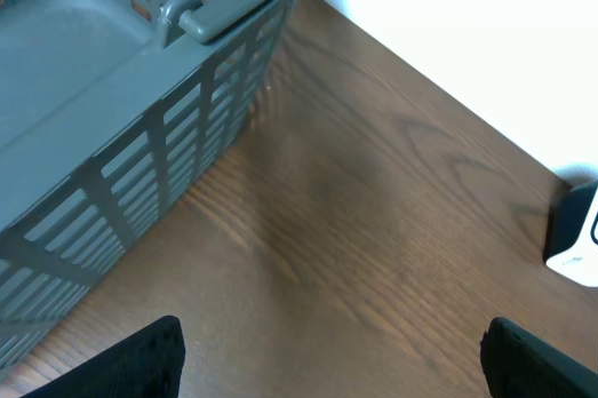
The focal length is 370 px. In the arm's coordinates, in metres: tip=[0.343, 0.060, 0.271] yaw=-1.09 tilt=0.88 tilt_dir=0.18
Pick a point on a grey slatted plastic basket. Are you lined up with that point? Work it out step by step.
Grey slatted plastic basket: at (116, 133)
Where the gripper would land, going straight down: (226, 344)
Error right in the image: about -0.063 m
Error up in the image: about 0.058 m
Image right, in the arm's axes = (cos(yaw), sin(yaw)) = (cos(-1.09), sin(-1.09)) = (0.462, -0.887)
Image up, in the arm's axes = (-sin(yaw), cos(yaw)) = (0.887, 0.462)
Move = error right * image right + error up * image up = -0.063 * (0.462, -0.887) + 0.058 * (0.887, 0.462) = (0.022, 0.083) m
New position = tip + move = (0.343, 0.060) + (0.022, 0.083) = (0.365, 0.143) m
Distance to move = sqrt(0.022^2 + 0.083^2) = 0.086 m
Lined up (within 0.02 m)? 0.086 >= 0.02, so no
